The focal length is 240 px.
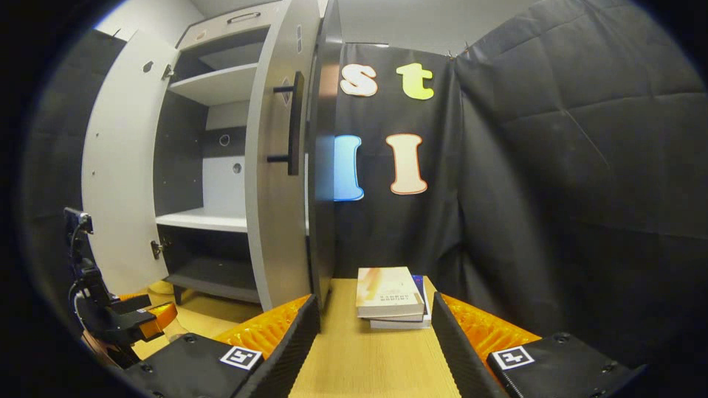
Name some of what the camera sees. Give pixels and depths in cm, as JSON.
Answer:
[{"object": "table", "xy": [360, 369], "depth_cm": 37.5}, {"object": "dark matt bar handle", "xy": [294, 121], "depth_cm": 25.1}]

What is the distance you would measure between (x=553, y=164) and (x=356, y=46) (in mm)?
1147

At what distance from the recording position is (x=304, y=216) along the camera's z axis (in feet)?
1.53

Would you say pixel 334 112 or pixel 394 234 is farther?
pixel 394 234

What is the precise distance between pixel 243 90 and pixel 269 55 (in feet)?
1.59

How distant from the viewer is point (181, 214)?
579 mm

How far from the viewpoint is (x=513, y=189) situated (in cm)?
70.2

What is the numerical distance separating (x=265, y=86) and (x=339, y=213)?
750mm

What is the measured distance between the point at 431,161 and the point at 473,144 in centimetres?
21.5

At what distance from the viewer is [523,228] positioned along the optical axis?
2.134ft

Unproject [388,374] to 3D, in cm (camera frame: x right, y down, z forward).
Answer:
(6.0, 41.9, 35.3)

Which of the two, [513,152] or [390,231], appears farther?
[390,231]

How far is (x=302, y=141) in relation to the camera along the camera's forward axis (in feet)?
1.45

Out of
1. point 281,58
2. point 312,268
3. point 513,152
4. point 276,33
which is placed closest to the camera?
point 276,33

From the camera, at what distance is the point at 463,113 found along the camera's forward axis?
98.8 centimetres

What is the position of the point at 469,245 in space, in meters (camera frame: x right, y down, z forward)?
(0.499, 0.235, 0.918)

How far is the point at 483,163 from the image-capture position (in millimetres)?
858

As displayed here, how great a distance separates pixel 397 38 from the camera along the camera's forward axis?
3.538ft
